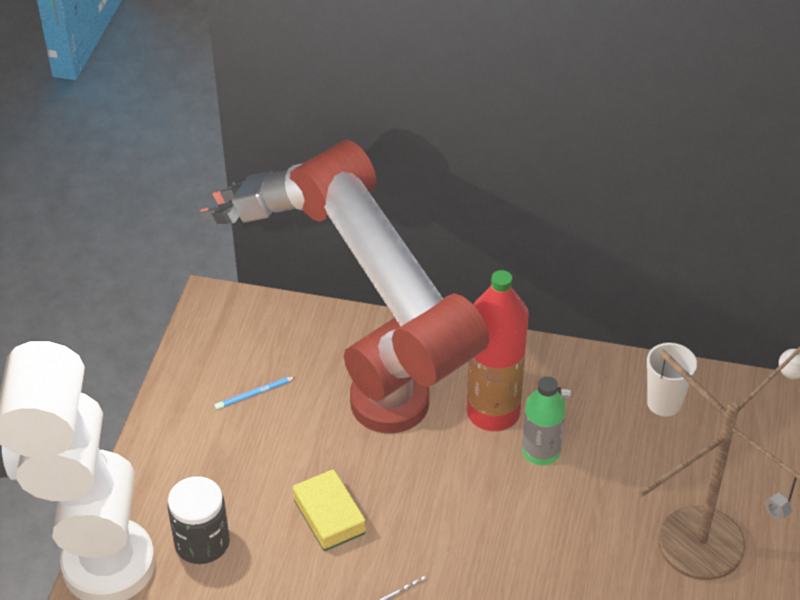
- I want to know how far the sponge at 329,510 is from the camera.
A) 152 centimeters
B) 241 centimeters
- B
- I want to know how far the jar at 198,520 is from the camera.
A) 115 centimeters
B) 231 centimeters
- B
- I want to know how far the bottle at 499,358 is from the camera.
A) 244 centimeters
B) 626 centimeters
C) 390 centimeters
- A
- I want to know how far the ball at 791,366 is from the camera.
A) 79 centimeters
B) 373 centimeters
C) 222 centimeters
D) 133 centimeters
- C
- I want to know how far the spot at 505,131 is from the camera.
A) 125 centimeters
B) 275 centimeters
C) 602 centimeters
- B
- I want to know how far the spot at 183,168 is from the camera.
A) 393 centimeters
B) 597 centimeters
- A
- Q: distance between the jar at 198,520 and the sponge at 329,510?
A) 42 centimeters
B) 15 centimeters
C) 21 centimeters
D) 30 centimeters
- C
